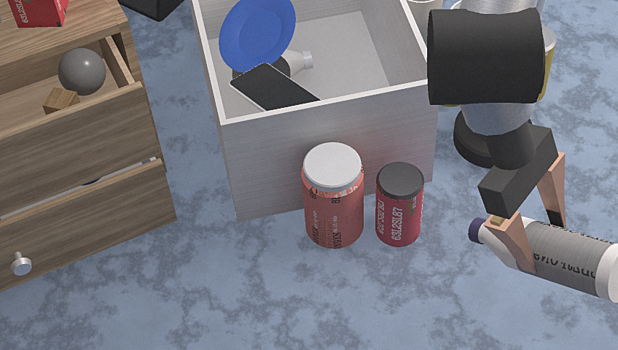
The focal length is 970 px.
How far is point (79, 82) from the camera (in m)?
1.339
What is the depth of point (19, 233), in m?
1.298
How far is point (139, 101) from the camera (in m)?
1.225
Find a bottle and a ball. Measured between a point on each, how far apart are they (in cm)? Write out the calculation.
Bottle: at (560, 257), depth ≈ 105.1 cm
Ball: at (81, 71), depth ≈ 133.5 cm
Difference in the image plane ≈ 62.8 cm
Depth difference = 133.5 - 105.1 = 28.4 cm
Straight-line distance = √(difference in the image plane² + depth difference²) = √(62.8² + 28.4²) = 68.9 cm
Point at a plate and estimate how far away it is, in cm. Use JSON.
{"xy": [256, 33], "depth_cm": 157.0}
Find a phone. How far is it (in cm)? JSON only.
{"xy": [270, 89], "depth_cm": 146.1}
